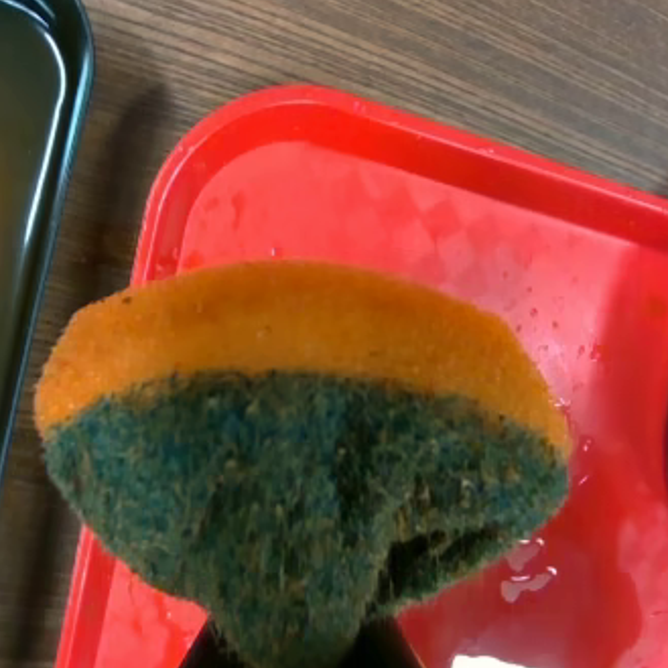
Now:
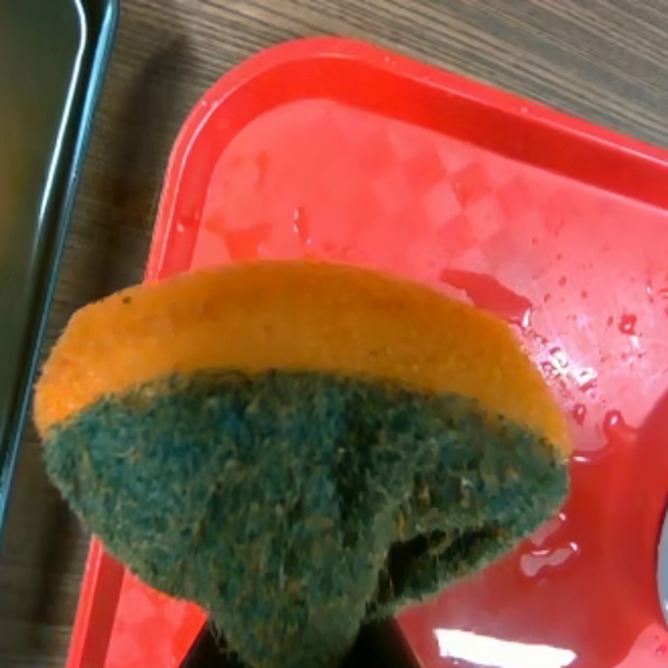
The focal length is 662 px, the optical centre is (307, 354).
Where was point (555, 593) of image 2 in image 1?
[535, 618]
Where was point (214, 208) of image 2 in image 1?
[191, 247]
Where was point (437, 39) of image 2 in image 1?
[407, 83]
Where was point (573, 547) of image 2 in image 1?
[552, 572]
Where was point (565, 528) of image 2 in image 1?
[544, 553]
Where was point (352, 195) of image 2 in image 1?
[327, 233]
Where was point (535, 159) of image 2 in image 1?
[503, 196]
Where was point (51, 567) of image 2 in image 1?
[33, 602]
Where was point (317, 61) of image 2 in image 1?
[290, 107]
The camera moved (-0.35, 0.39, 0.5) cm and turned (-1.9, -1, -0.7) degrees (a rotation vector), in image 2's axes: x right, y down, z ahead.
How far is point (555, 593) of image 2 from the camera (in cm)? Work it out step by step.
In image 1: (535, 618)
Lens distortion: small
Without the rotation = (535, 618) rotated by (1.9, 1, 0.7) degrees = (542, 597)
Shift in x = 542 - 555 = -13 px
Pixels from centre = 542 - 307 = 235 px
Depth = (focal length * move right - pixels from centre * move ahead) / shift = (662 * (-0.35) - 235 * 0.5) / (-13) = (-231.7 - 117.5) / (-13) = -349.2 / (-13) = 26.9 cm
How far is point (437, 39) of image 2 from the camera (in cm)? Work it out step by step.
In image 1: (407, 83)
Lens distortion: small
Without the rotation = (407, 83) rotated by (1.9, 1, 0.7) degrees = (424, 58)
Shift in y = 58 - 39 = 19 px
Pixels from centre = 58 - 354 = -296 px
Depth = (focal length * move down - pixels from centre * move ahead) / shift = (662 * 0.39 - (-296) * 0.5) / 19 = (258.18 - (-148)) / 19 = 406.18 / 19 = 21.4 cm
